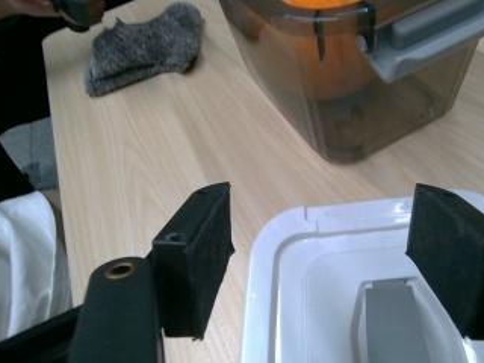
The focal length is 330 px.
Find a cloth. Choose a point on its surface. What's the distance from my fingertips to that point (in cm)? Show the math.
Where the fingertips would meet: pixel (314, 200), depth ≈ 11.2 cm
Cloth: pixel (141, 50), depth ≈ 37.8 cm
Forward = object depth − fingertip depth = 37.8 − 11.2 = 26.6 cm
Right of the fingertips ≈ -17.9 cm
Down from the fingertips ≈ -15.8 cm
Distance = √(forward² + right² + down²) = √(26.6² + (-17.9)² + (-15.8)²) = 35.7 cm
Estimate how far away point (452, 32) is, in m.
0.16
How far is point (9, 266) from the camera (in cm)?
32.5
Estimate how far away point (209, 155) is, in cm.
29.4
